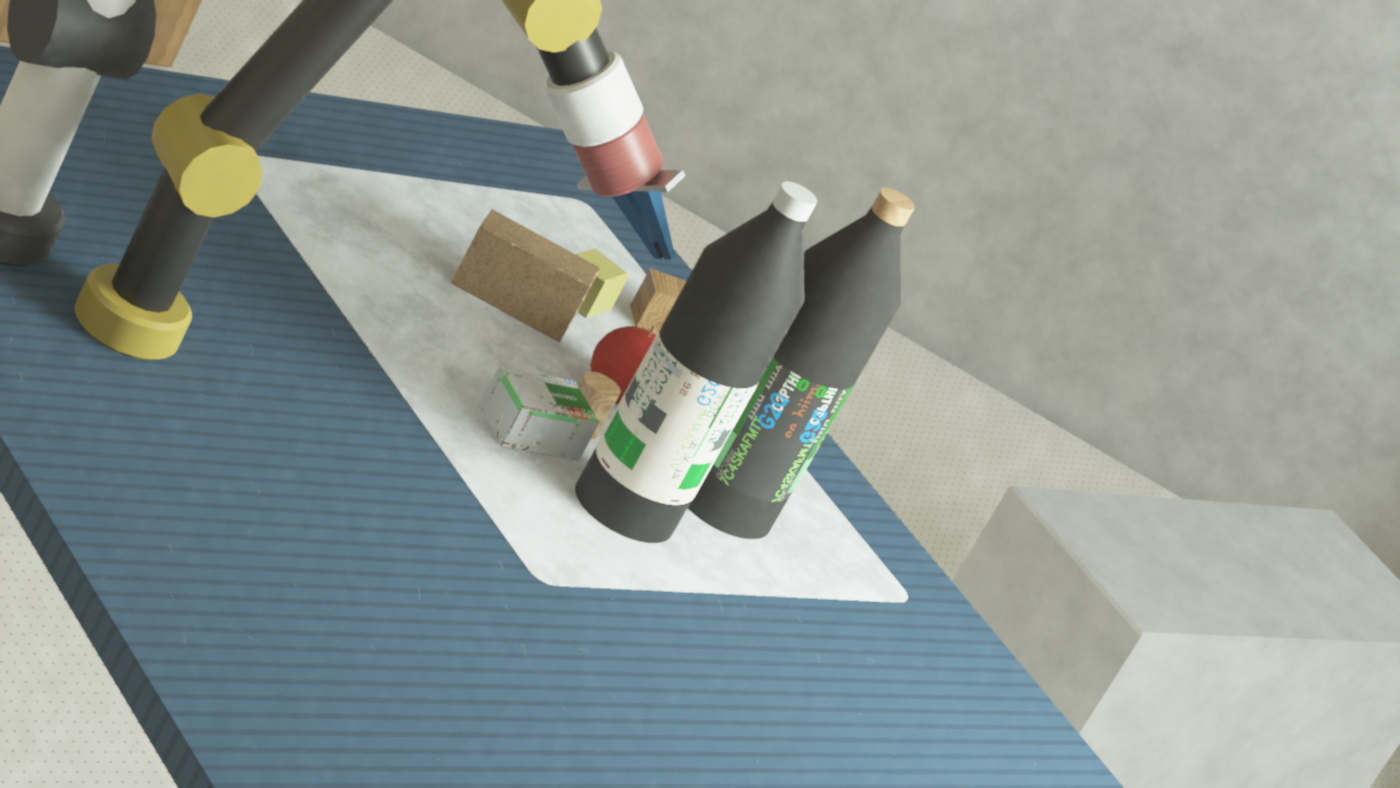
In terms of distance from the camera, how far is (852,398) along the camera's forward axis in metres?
5.595

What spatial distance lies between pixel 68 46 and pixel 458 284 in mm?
515

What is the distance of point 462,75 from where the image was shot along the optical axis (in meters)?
5.912

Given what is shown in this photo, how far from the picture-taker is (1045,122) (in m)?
5.696

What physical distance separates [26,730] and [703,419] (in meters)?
1.308

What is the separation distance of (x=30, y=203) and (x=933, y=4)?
2976 millimetres

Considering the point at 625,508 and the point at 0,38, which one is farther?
the point at 0,38

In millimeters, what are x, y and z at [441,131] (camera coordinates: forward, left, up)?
(3443, 238, 242)

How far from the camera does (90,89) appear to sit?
2.829 m

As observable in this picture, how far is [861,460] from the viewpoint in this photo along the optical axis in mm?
5432

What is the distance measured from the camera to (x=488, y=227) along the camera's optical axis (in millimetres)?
3169

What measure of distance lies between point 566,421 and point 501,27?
293.8cm

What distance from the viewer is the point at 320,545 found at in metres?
2.737

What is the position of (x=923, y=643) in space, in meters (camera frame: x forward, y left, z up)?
(3.045, -0.182, -0.203)

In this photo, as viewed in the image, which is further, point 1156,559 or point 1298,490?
point 1298,490

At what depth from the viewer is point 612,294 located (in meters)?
3.267

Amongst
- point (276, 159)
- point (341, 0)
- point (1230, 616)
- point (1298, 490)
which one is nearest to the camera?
point (341, 0)
